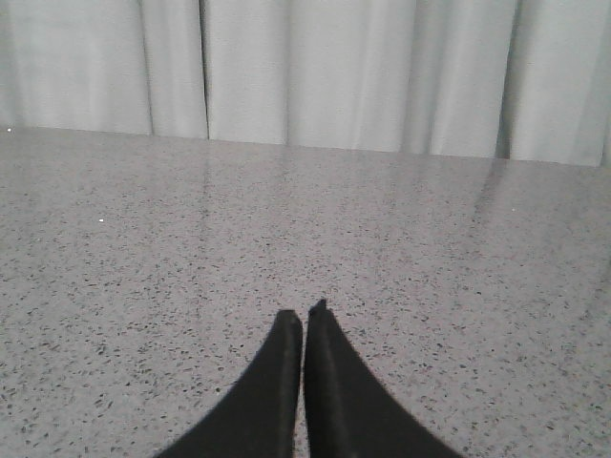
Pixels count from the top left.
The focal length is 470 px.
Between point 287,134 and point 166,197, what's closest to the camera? point 166,197
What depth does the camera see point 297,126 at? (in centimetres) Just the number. 65.2
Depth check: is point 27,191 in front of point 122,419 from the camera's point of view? No.
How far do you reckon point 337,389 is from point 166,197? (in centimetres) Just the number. 38.2
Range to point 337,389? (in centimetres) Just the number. 7.8
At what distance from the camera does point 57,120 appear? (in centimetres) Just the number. 61.6
